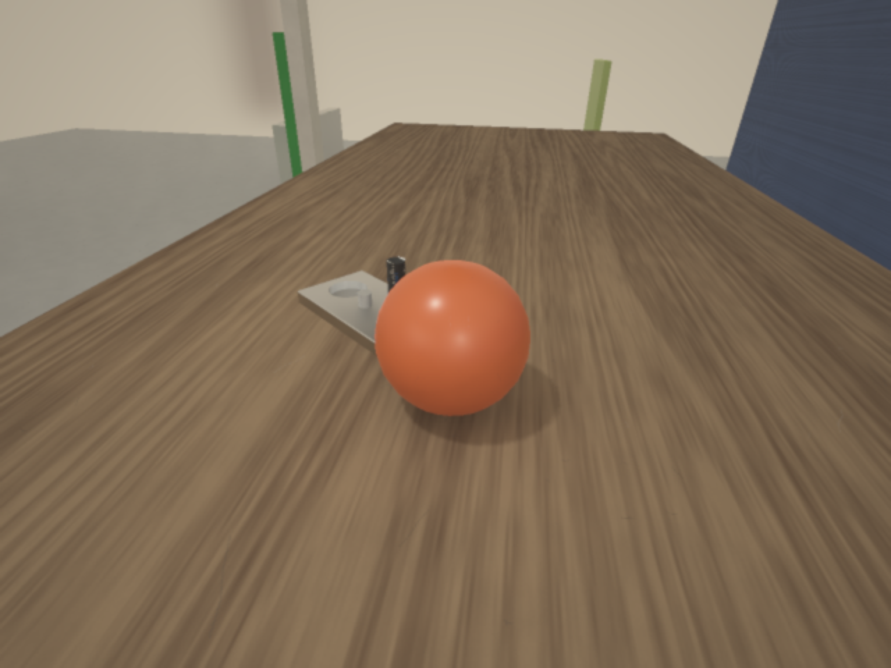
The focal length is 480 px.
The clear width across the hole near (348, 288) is 25mm.
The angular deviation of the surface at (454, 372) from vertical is 9°.
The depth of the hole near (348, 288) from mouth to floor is 6mm.
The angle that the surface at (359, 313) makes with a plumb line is 88°.
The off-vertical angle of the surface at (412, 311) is 42°.
